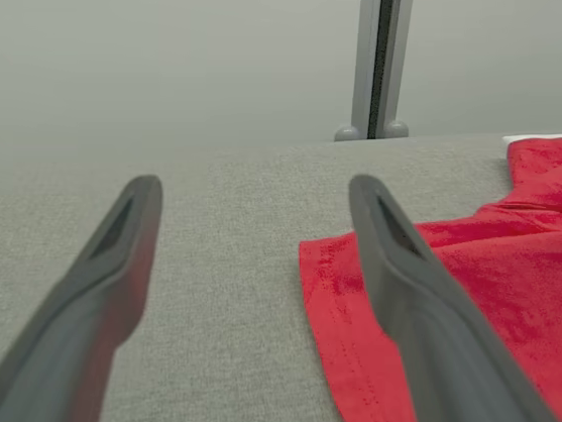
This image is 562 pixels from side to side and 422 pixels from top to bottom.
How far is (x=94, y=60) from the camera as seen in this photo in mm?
650

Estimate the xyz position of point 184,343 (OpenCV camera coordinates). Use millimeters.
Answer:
(-47, 64, 245)

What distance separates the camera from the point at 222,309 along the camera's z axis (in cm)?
26.2

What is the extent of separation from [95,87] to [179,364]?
54.5 centimetres

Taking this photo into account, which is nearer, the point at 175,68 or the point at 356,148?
the point at 356,148

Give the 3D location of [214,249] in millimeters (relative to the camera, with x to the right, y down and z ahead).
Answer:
(-42, 24, 305)

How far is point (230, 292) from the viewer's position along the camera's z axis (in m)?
0.27

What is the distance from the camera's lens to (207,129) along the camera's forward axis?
0.73 meters

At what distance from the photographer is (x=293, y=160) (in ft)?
1.35

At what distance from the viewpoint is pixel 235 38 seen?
0.66 meters

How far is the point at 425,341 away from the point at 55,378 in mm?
50

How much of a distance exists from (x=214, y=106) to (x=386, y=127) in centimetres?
28.3

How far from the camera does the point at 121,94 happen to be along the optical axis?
0.68 meters

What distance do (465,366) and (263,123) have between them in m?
0.69

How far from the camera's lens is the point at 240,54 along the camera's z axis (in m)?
0.68

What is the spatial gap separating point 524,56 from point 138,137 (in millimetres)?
610

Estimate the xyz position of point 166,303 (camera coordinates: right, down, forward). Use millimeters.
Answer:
(-61, 49, 266)

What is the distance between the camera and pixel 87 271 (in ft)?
0.25

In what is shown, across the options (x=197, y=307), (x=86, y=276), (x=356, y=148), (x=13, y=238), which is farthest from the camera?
(x=356, y=148)

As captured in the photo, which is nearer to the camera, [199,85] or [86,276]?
[86,276]

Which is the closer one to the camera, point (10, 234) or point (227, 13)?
point (10, 234)

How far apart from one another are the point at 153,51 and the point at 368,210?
2.082 feet

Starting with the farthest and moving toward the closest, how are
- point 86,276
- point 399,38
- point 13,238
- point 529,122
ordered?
point 529,122
point 399,38
point 13,238
point 86,276
